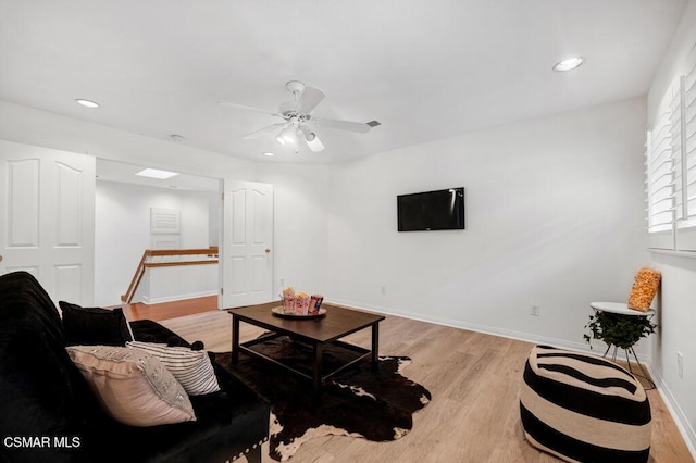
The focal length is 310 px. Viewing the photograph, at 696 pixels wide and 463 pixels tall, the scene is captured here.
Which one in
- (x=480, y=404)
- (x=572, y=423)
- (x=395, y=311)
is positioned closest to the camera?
(x=572, y=423)

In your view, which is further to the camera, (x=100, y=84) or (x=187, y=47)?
(x=100, y=84)

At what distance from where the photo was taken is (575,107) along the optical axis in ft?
10.2

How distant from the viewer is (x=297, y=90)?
8.80 ft

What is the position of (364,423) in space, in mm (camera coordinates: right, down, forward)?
(102, 1157, 1885)

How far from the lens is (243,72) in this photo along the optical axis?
2.47 meters

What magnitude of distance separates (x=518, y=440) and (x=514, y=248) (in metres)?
2.23

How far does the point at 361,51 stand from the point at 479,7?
2.56 feet

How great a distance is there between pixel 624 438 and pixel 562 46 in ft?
7.74

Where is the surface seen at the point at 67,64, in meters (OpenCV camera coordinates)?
(-2.15, -1.28, 2.40)

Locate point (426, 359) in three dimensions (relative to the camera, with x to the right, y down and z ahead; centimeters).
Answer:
(73, 119, 291)

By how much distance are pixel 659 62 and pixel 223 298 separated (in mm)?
5356

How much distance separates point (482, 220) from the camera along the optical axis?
149 inches

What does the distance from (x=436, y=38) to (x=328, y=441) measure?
8.44ft

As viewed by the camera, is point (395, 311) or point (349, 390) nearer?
point (349, 390)

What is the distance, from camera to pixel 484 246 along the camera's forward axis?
3.76m

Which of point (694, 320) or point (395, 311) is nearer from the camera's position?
point (694, 320)

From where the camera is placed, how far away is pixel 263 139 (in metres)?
4.16

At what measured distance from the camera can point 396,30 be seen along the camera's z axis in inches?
79.0

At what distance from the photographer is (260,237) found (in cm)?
513

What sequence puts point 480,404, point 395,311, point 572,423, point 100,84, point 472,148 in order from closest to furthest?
point 572,423, point 480,404, point 100,84, point 472,148, point 395,311

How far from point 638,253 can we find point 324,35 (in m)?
3.30

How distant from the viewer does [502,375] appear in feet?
8.43
